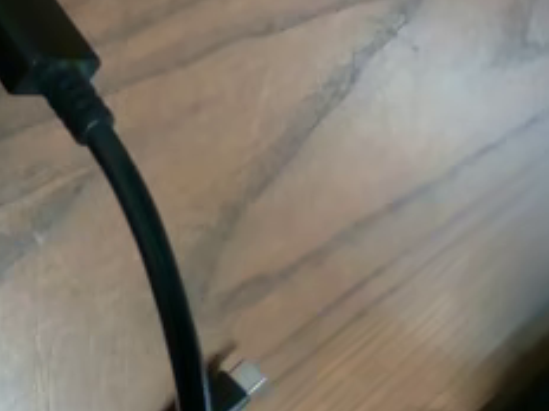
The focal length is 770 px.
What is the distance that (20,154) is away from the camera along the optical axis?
139 millimetres

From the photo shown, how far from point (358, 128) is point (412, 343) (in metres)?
0.10

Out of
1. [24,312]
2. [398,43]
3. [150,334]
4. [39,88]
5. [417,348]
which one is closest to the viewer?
[39,88]

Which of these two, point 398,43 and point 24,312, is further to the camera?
point 398,43

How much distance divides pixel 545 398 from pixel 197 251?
0.25 metres

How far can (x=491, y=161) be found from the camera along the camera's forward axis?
0.920 ft

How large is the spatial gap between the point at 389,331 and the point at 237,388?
7.7 cm

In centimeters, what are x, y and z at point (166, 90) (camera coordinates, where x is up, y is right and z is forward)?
(2.4, -2.3, 16.2)

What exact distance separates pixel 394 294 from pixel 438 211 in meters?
0.03

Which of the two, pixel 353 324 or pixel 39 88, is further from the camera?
pixel 353 324

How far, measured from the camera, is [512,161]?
292 millimetres

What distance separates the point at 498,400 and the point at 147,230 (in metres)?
0.29

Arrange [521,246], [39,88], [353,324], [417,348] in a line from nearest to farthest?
[39,88] < [353,324] < [417,348] < [521,246]

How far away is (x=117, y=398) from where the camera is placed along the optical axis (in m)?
0.18

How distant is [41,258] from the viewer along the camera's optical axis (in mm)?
149

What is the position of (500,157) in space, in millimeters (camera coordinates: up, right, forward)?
(15, 73, 285)

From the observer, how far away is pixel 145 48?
0.509ft

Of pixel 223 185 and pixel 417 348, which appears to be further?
pixel 417 348

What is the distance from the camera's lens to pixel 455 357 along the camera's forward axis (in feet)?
1.02

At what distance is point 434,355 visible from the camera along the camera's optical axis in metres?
0.30

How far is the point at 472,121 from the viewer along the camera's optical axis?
26.2 centimetres

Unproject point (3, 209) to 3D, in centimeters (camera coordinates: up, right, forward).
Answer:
(0.0, -5.1, 13.9)

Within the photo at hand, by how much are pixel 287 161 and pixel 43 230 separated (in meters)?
0.07
